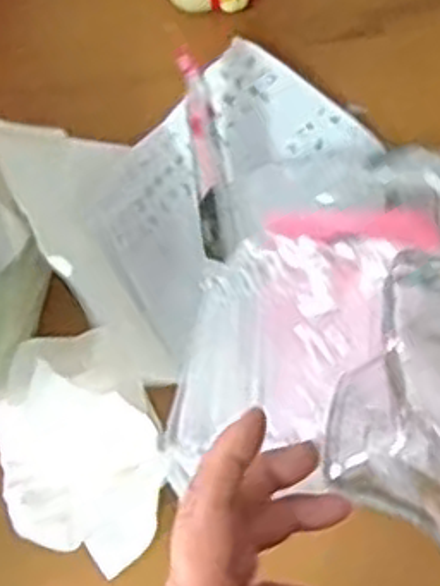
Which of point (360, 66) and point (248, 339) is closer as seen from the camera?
point (248, 339)

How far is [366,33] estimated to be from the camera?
634 mm

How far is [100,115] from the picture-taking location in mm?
660

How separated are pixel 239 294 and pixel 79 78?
0.224 meters

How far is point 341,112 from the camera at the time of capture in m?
0.637

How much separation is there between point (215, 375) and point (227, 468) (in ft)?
0.559

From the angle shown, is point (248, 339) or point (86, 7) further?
point (86, 7)

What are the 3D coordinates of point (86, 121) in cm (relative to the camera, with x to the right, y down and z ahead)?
(-8.6, -11.3, 65.2)

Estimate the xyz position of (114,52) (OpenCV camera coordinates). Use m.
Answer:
(-0.071, -0.164, 0.678)

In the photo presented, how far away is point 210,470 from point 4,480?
262 mm

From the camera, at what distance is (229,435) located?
1.178 feet

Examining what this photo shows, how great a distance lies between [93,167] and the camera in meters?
0.586

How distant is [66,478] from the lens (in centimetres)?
58.0

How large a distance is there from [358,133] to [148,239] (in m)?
0.160

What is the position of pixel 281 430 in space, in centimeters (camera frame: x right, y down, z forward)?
(3.1, 6.8, 48.9)

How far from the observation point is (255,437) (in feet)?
1.193

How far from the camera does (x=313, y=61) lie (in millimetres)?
659

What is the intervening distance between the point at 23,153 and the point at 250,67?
17.6 cm

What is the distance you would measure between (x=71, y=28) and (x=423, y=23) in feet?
0.772

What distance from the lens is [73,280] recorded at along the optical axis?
51.0 cm
